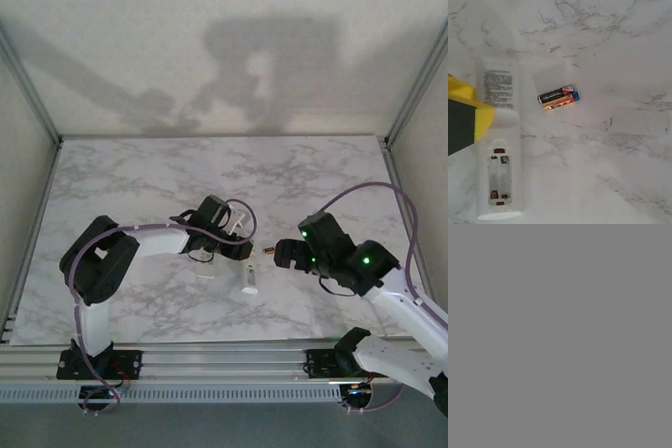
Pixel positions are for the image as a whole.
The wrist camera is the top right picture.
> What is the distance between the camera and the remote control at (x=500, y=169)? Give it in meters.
0.274 meters
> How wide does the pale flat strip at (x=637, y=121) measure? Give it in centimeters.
2.6 centimeters
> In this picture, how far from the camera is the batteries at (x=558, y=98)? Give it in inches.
10.8 inches
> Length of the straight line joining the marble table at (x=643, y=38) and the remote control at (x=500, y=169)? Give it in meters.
0.213 meters
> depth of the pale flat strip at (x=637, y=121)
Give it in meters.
0.262 meters
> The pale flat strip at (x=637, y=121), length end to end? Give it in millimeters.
64 millimeters
